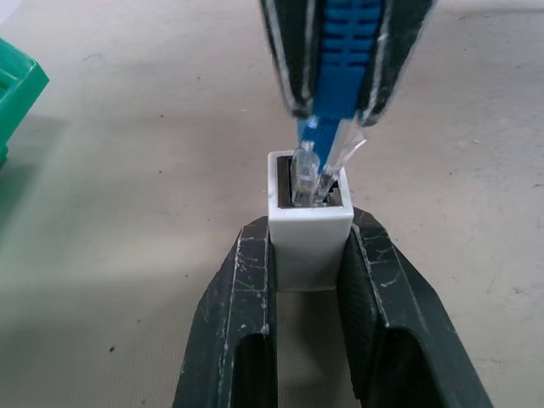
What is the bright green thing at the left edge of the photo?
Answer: Part of a green plastic-looking object, mostly out of view
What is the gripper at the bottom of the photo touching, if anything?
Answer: A small white rectangular block with an opening in its top
Does the gap between the lens and the point at (314, 312) exceed 20 cm?
Answer: No.
Along the viewing direction, how far away is the white coupler seen at (308, 242) (centimetres)? A rough figure will do. Reply in plain English.
Answer: Around 8 cm.
Looking at this photo, what's the depth of the point at (403, 194) (centimetres)? A rough figure will do. Reply in plain English.
Answer: I'd say 11 cm.
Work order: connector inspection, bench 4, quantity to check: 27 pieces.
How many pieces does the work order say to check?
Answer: 27 pieces
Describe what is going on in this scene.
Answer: Two dark jaws reach in from the bottom and hold a white rectangular piece above a pale, speckled surface. From the top, another black tool with a blue middle and clear tips reaches to the opening in the white piece. Part of a green object shows at the left edge.
Give an estimate of the distance between the white coupler seen at (308, 242) and the point at (112, 304). (Unit: centimetres) A rough figure will do. Reply in plain English.
Answer: Estimated: 6 cm.
